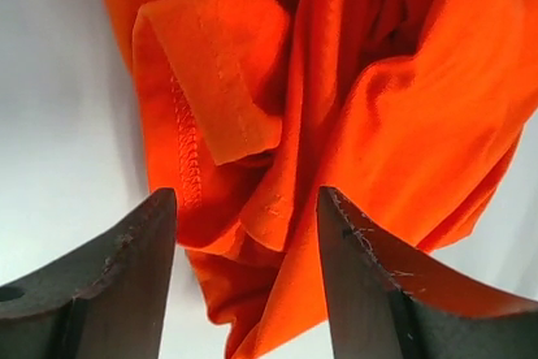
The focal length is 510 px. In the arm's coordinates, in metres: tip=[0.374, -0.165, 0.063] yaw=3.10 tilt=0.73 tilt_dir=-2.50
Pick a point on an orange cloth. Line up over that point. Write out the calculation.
Orange cloth: pixel (343, 11)
Spot straight below the gripper: (184, 152)
Error right in the picture ≈ 0.048 m
Error up in the picture ≈ 0.047 m
Picture right, in the arm's axes = (cos(yaw), sin(yaw)) = (cos(3.10), sin(3.10)) = (-0.999, 0.042)
Picture up, in the arm's axes = (-sin(yaw), cos(yaw)) = (-0.042, -0.999)
Move = error right · picture right + error up · picture up = 0.048 · (-0.999, 0.042) + 0.047 · (-0.042, -0.999) = (-0.050, -0.045) m
New position = tip + move = (0.374, -0.165) + (-0.050, -0.045) = (0.324, -0.210) m
Distance to move = √((-0.050)² + (-0.045)²) = 0.067 m
Lined up before the move (within 0.02 m)? 0.067 ≥ 0.02, so no
